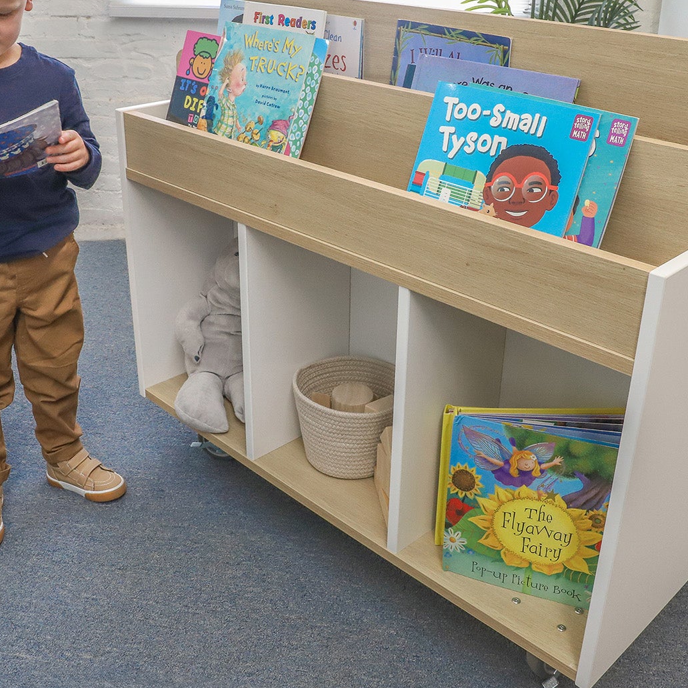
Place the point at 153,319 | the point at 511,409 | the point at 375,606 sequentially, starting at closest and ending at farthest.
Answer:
the point at 511,409 → the point at 375,606 → the point at 153,319

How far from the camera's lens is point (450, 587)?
1280 millimetres

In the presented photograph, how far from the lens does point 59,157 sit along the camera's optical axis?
1359 millimetres

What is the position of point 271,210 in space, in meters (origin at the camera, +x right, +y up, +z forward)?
(-0.12, 0.21, 1.33)

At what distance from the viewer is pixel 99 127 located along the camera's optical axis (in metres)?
2.87

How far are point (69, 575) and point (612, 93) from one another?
1.19 m

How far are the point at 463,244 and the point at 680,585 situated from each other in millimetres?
649

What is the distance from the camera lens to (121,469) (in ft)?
5.90

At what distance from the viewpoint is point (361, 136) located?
4.27 feet

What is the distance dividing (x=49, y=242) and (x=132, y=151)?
9.6 inches

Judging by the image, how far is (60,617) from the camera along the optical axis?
1433 mm

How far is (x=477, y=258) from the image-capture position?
3.43 feet

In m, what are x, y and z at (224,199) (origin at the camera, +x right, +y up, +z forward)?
(-0.20, 0.24, 1.41)

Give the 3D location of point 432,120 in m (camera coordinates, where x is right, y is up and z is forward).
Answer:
(0.12, 0.31, 1.16)

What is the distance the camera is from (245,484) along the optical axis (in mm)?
1759

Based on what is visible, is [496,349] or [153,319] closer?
[496,349]

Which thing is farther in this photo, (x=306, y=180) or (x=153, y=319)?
(x=153, y=319)

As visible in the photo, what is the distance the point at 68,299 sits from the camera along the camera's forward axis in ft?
5.09

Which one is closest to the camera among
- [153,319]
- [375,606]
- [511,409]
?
[511,409]

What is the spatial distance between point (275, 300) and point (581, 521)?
24.8 inches

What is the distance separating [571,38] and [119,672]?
3.74 ft

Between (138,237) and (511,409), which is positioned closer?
(511,409)

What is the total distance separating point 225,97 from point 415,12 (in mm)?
370
